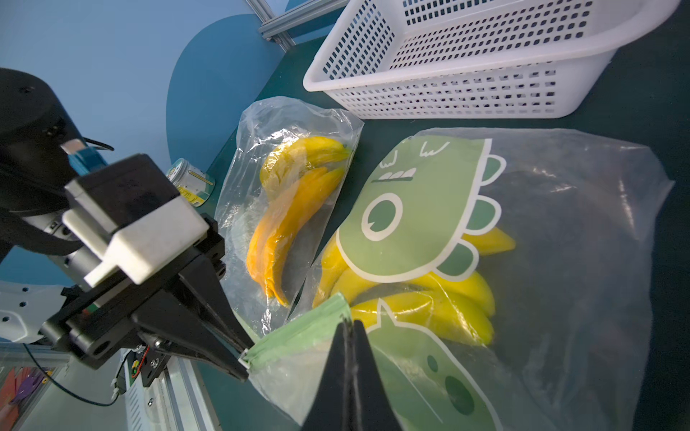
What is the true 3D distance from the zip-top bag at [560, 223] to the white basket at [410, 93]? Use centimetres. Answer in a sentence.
The estimated distance from the white basket at [410, 93] to the zip-top bag at [560, 223] is 19.5 centimetres.
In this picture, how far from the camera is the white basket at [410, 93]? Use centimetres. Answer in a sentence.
The white basket at [410, 93] has a depth from the camera of 29.3 centimetres.
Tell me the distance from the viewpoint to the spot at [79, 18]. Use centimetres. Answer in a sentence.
In camera coordinates, the spot at [79, 18] has a depth of 50.9 centimetres.
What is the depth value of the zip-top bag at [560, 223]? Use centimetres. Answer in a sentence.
From where the picture was taken, the zip-top bag at [560, 223] is about 20.2 centimetres away.
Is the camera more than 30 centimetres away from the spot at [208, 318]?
no
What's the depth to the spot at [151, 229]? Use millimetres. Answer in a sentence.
Seen from the camera, the spot at [151, 229] lies at a depth of 102 millimetres.
